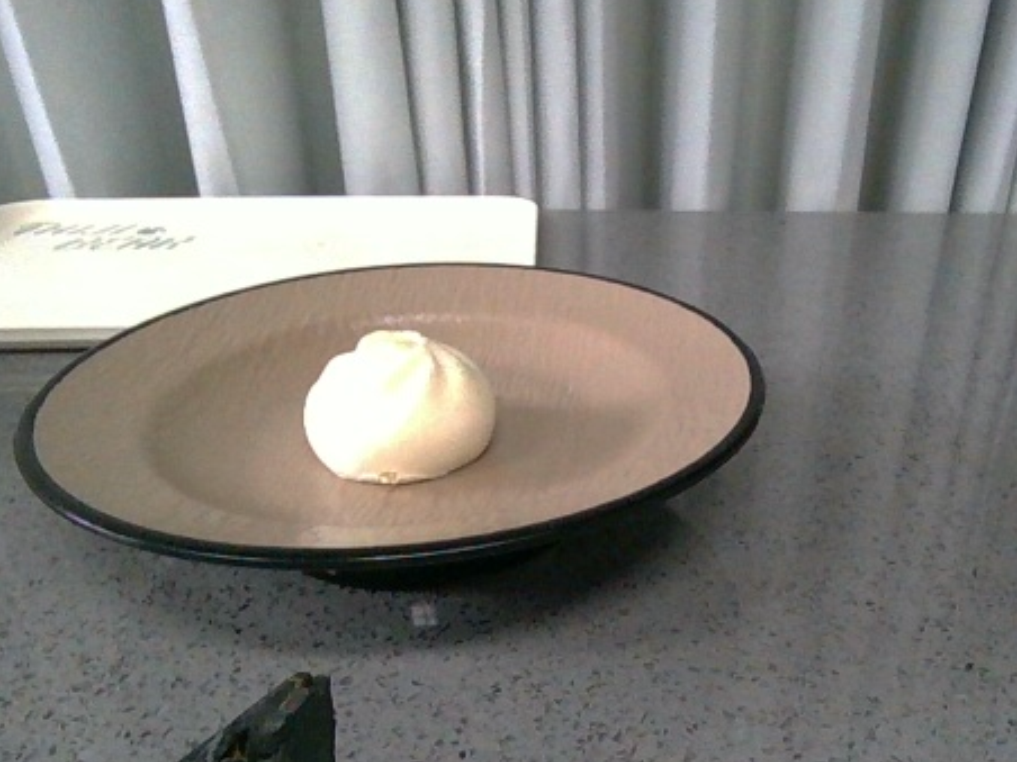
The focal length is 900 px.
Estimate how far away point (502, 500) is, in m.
0.262
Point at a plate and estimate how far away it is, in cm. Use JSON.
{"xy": [163, 443], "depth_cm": 27.0}
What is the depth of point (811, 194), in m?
0.709
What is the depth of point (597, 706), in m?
0.223
